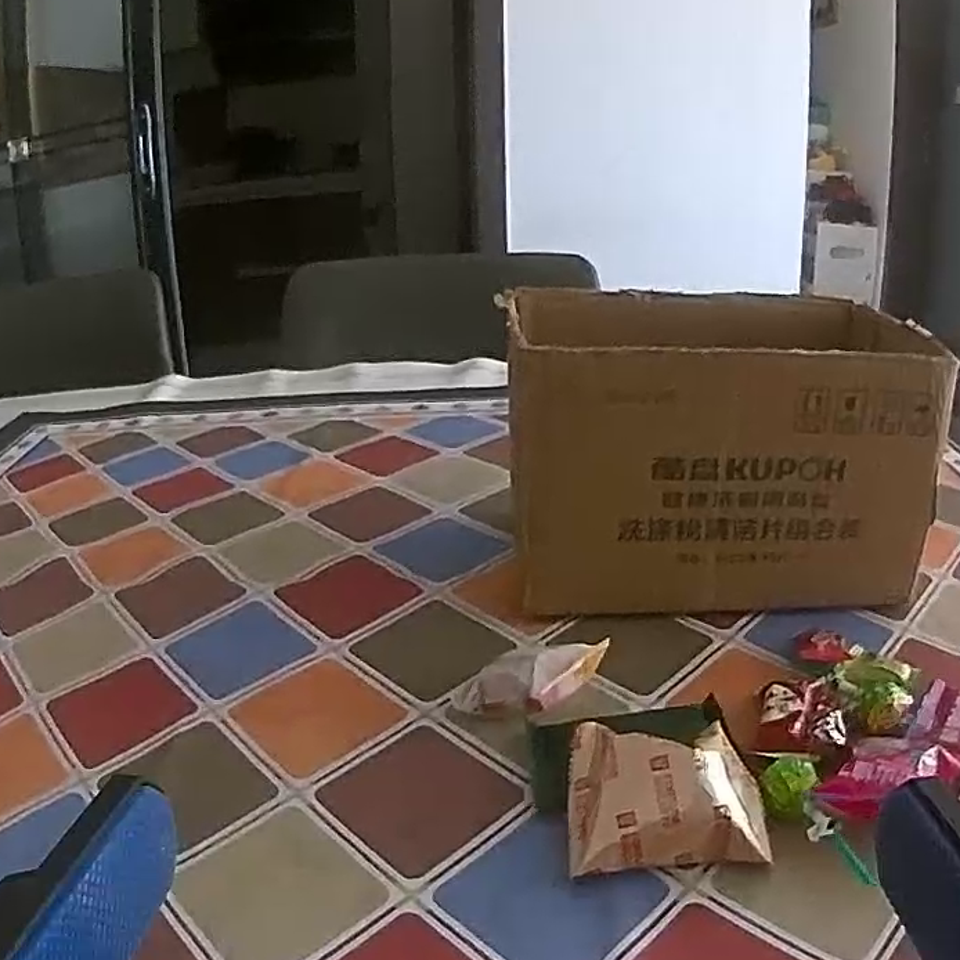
Of the cardboard box seen at (708,453) and the pale wrapper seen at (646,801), the narrower object in reality is the pale wrapper.
For the cardboard box seen at (708,453) to end up where the pale wrapper seen at (646,801) is, the camera-frame move is 47 millimetres to the left, 139 millimetres down and 114 millimetres back.
